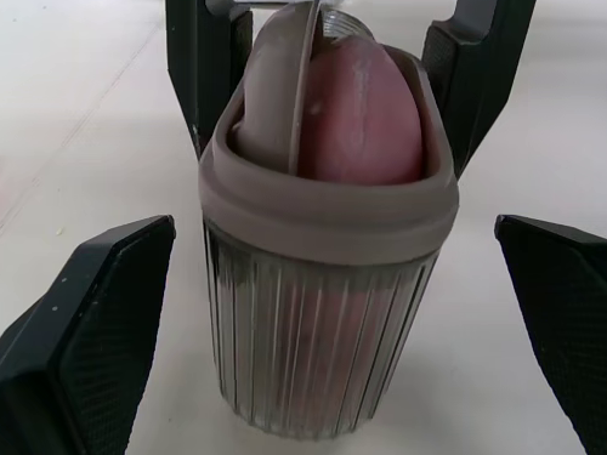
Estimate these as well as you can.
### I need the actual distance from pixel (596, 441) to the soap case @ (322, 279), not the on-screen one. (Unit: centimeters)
4.7 centimeters

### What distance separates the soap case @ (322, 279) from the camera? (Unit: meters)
0.077 meters

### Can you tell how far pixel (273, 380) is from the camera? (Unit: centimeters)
10.0 centimeters

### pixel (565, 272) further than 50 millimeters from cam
Yes

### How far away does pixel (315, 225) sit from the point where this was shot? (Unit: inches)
2.8 inches

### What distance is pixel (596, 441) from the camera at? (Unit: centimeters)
7.3 centimeters

